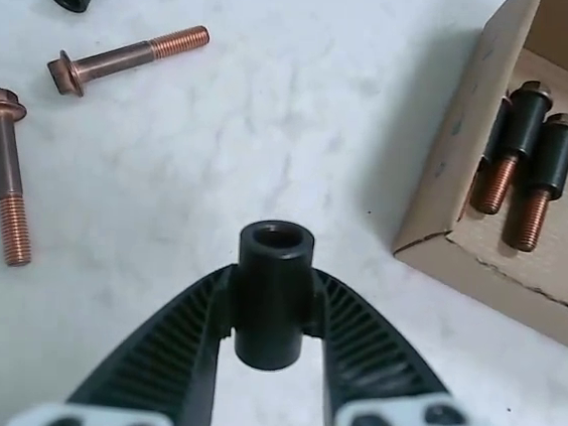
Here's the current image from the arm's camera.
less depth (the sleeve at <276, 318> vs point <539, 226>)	the sleeve at <276, 318>
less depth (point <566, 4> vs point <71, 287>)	point <71, 287>
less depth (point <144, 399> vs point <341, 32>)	point <144, 399>
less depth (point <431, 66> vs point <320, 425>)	point <320, 425>
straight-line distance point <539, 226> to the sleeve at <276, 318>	6.1 inches
